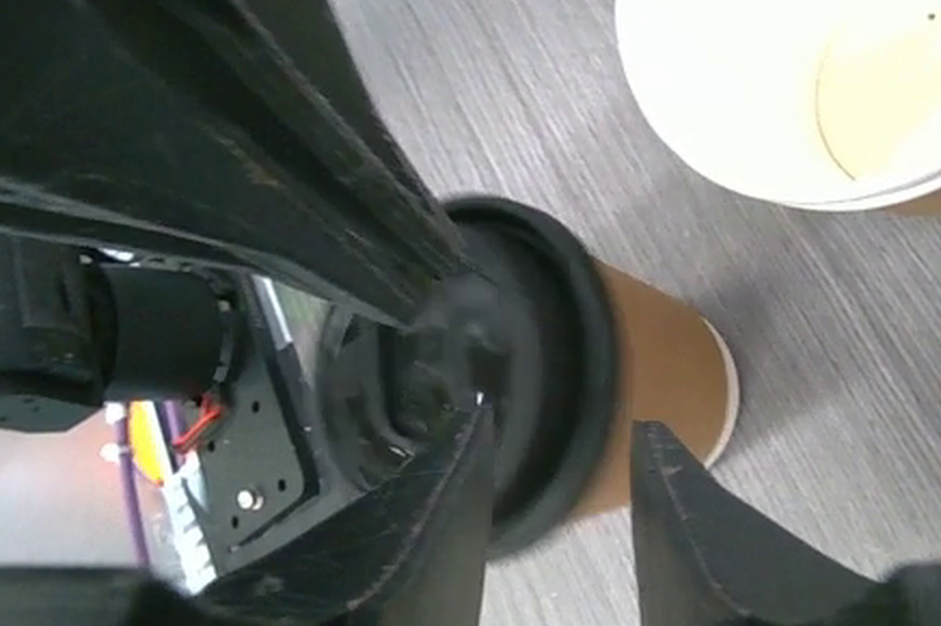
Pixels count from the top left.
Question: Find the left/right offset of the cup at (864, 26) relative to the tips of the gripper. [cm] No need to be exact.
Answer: 8 right

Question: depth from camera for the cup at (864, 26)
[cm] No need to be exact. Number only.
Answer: 23

